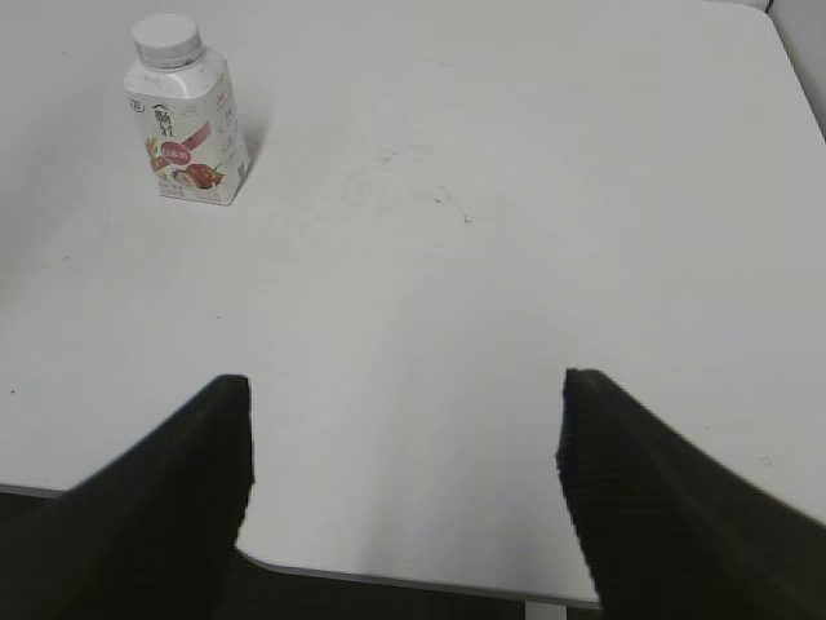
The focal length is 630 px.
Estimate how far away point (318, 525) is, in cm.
33.2
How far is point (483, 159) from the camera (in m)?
0.507
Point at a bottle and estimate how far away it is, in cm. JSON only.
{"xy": [189, 122], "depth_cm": 40.9}
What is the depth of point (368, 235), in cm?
45.4
